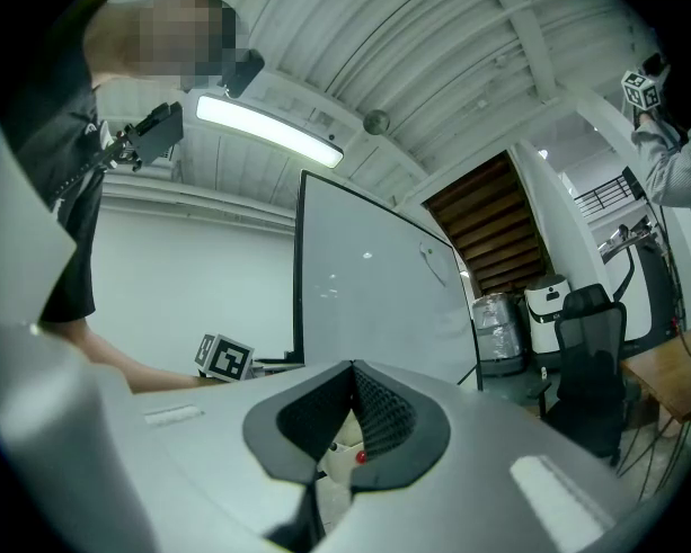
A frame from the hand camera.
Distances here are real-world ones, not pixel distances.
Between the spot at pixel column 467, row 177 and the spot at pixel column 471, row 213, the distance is 0.53 meters.
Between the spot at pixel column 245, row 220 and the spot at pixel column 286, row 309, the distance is 1.28 meters.
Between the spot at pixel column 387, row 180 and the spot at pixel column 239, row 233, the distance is 1.95 meters.
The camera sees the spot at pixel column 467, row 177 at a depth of 1.57 meters.
